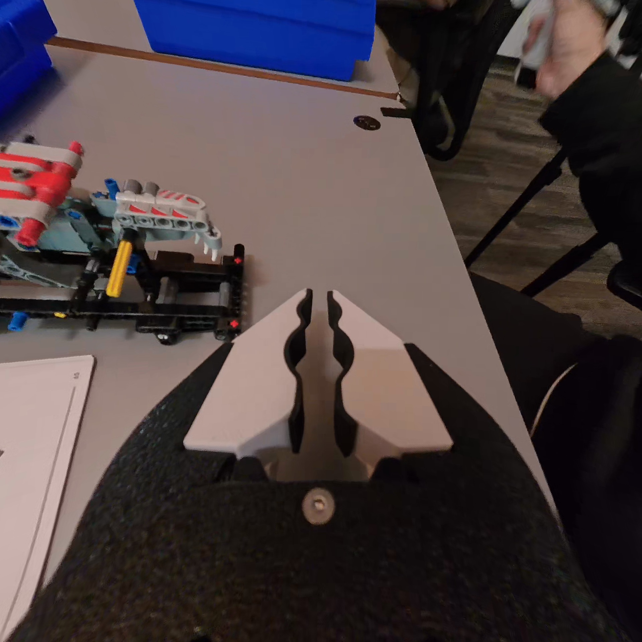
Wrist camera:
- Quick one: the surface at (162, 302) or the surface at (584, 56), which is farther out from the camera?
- The surface at (584, 56)
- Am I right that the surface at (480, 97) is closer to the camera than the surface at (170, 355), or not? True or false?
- False
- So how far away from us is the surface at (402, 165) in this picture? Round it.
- Approximately 0.30 metres
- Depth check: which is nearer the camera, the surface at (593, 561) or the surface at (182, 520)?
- The surface at (182, 520)
